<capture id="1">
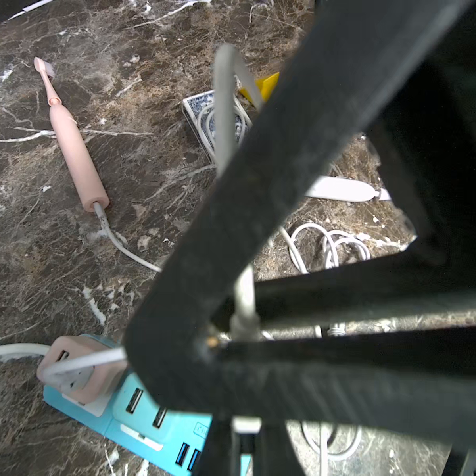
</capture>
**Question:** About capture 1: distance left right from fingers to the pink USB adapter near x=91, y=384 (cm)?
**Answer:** 9.0 cm to the left

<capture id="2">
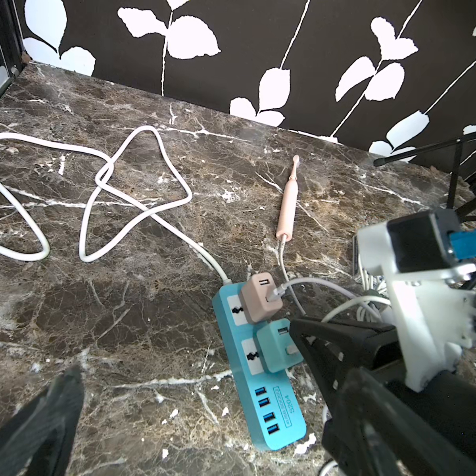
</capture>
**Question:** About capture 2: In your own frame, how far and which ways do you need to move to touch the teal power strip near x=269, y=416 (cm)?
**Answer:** 6.2 cm to the right, then 18.7 cm down, then 9.7 cm forward

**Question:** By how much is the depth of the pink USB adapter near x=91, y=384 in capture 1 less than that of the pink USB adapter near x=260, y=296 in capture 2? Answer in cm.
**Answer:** 12.1 cm

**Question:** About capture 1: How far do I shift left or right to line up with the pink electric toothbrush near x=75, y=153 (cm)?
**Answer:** 17.6 cm to the left

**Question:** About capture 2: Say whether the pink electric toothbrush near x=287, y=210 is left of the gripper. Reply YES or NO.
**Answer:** NO

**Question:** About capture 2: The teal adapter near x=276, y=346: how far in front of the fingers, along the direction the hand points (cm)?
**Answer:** Roughly 12.3 cm

